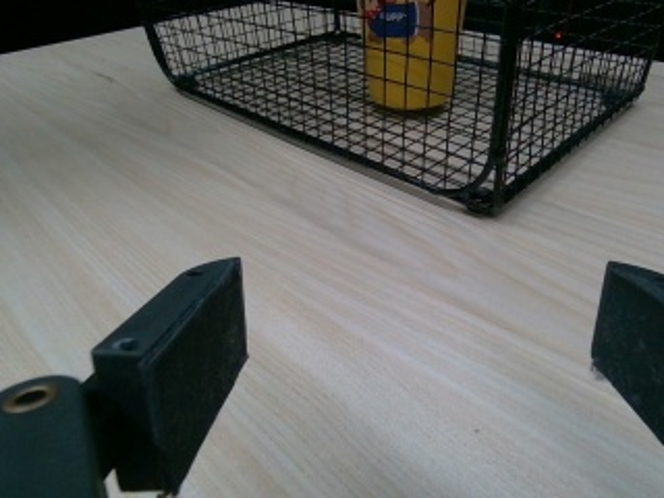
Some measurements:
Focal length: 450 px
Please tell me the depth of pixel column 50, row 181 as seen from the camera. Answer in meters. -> Looks like 0.284 m.
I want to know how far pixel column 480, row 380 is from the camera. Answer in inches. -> 5.8 in from the camera.
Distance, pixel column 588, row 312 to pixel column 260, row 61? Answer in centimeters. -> My estimate is 36.7 cm.
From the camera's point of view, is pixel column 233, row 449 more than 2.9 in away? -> Yes.
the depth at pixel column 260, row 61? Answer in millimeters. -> 426 mm or so.
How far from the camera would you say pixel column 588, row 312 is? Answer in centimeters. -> I'd estimate 16.5 cm.
